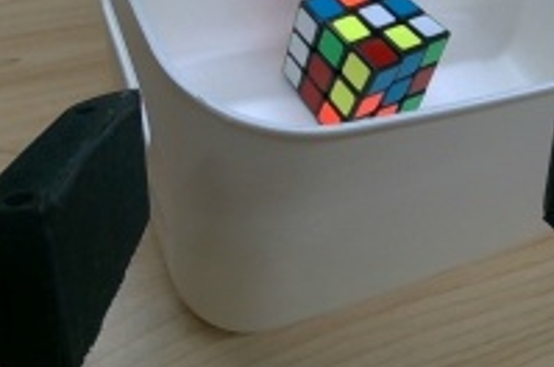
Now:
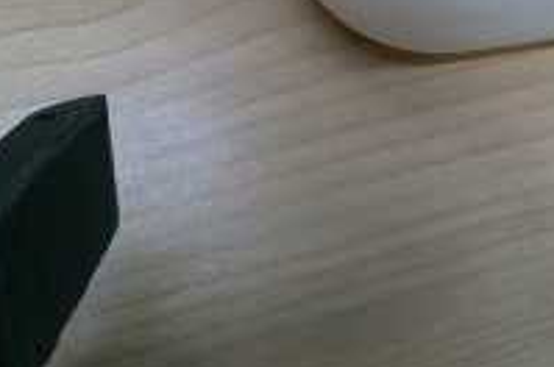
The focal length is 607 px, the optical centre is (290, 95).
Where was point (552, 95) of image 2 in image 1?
[330, 341]
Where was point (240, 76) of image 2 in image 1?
[149, 354]
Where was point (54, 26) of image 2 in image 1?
hidden
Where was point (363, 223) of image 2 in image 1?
out of view
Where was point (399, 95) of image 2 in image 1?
[241, 354]
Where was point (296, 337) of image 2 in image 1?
out of view
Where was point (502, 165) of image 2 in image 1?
out of view
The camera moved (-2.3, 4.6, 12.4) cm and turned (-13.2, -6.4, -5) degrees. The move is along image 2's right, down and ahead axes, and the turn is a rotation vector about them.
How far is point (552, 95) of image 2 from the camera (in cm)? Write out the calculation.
In image 1: (330, 341)
Lens distortion: small
Without the rotation = (330, 341) rotated by (13.2, 6.4, 5) degrees = (380, 197)
Disparity in x = 380 - 552 = -172 px
Pixels from centre = 380 - 290 = 90 px
Depth = (focal length × move right - pixels from centre × move ahead) / disparity = (607 × (-2.3) - 90 × 12.4) / (-172) = (-1396.1 - 1116) / (-172) = -2512.1 / (-172) = 14.6 cm
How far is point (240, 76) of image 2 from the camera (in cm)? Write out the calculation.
In image 1: (149, 354)
Lens distortion: small
Without the rotation = (149, 354) rotated by (13.2, 6.4, 5) degrees = (211, 189)
Disparity in y = 189 - 76 = 113 px
Pixels from centre = 189 - 95 = 94 px
Depth = (focal length × move down - pixels from centre × move ahead) / disparity = (607 × 4.6 - 94 × 12.4) / 113 = (2792.2 - 1165.6) / 113 = 1626.6 / 113 = 14.4 cm
